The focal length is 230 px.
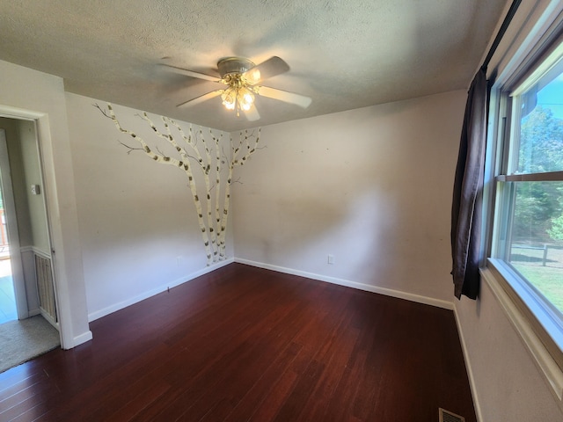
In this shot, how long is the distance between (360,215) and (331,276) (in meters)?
0.97

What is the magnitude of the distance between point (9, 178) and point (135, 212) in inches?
44.9

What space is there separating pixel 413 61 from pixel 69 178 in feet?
9.63

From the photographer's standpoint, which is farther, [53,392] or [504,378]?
[53,392]

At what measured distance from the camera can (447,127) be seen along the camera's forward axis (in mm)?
2393

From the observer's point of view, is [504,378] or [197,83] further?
[197,83]

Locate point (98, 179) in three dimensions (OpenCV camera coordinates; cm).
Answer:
(-194, -33, 243)

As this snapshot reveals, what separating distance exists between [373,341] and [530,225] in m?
1.52

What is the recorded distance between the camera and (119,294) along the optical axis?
263cm

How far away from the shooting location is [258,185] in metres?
3.77

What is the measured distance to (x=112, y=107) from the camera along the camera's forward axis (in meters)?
2.49

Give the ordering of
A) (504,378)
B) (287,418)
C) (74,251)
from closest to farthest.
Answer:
(504,378) → (287,418) → (74,251)

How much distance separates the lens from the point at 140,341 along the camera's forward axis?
6.90ft

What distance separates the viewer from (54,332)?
2223 millimetres

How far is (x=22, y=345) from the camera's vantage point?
6.69ft

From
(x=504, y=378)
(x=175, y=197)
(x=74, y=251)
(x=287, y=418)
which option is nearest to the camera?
(x=504, y=378)

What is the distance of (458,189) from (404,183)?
0.93 metres

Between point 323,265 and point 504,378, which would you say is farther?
point 323,265

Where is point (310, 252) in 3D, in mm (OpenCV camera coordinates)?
(423, 619, 3395)

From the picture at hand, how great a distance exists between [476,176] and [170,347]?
8.84ft

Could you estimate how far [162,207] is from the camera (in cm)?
303

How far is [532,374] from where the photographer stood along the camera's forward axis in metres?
0.83

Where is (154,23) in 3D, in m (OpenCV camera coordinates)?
(-0.70, -1.04, 1.27)
